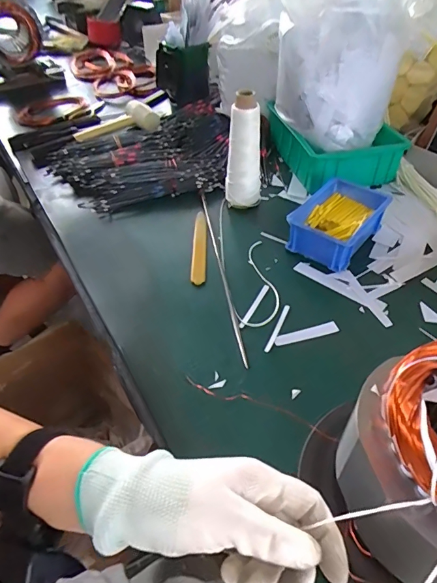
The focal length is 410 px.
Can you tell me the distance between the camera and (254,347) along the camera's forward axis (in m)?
0.487

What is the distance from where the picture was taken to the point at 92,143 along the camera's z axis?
0.791 m

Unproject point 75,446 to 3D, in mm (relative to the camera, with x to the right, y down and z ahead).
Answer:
(-104, 112, 299)

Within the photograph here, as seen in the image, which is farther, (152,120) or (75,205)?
(152,120)

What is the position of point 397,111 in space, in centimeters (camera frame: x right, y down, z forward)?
(34.8, -35.1, 80.5)

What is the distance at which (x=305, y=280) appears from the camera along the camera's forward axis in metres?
0.573

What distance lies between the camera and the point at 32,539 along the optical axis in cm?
29.2

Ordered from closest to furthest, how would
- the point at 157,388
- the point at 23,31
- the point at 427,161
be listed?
the point at 157,388 < the point at 427,161 < the point at 23,31

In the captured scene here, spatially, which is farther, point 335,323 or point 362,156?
point 362,156

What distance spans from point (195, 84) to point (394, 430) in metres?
0.949

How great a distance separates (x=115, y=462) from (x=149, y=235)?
43.7 cm

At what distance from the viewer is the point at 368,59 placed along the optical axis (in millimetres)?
646

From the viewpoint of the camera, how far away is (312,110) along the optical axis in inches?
25.93

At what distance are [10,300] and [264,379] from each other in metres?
0.880

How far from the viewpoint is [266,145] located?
2.702 feet

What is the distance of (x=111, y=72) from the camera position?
1.112 metres

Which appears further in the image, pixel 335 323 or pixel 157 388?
pixel 335 323

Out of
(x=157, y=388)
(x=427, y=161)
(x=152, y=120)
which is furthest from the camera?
(x=152, y=120)

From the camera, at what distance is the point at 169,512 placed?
0.244m

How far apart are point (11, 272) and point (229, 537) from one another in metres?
0.974

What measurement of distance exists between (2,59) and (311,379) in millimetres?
1160

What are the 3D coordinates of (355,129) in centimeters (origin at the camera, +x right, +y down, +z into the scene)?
(22.4, -26.4, 67.5)

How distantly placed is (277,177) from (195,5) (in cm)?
43.1
